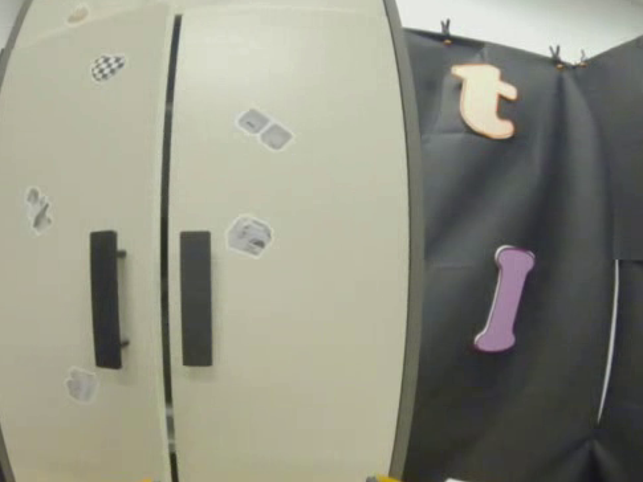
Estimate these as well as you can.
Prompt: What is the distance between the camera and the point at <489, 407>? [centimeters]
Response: 94.3 centimeters

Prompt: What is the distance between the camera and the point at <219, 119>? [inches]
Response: 16.8 inches

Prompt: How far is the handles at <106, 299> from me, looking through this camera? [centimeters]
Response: 38.2 centimeters

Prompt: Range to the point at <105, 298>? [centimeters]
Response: 38.3 centimeters

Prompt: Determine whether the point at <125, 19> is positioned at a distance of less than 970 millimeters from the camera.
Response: yes

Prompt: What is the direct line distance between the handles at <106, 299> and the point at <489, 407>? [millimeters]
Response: 949 millimeters

